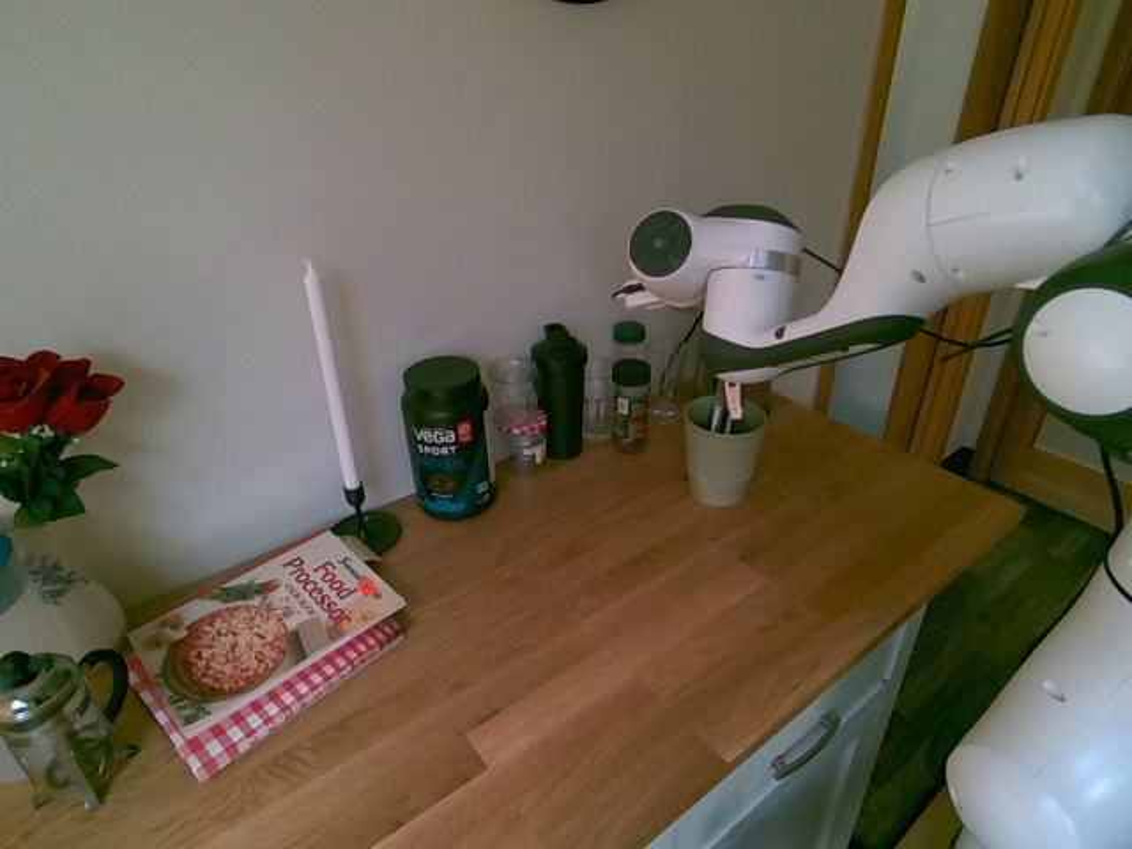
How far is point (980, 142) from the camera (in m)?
0.480
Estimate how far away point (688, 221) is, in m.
0.699
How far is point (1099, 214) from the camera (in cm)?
41.4
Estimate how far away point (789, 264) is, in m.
0.708
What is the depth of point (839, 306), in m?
0.585
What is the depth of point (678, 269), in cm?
70.1
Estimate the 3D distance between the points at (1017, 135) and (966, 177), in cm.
3.7
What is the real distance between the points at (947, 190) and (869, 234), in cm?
6.8
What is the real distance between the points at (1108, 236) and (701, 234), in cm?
34.6
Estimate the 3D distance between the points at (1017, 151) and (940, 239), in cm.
6.8
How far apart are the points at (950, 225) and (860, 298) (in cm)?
9.2
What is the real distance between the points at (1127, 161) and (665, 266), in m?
0.372
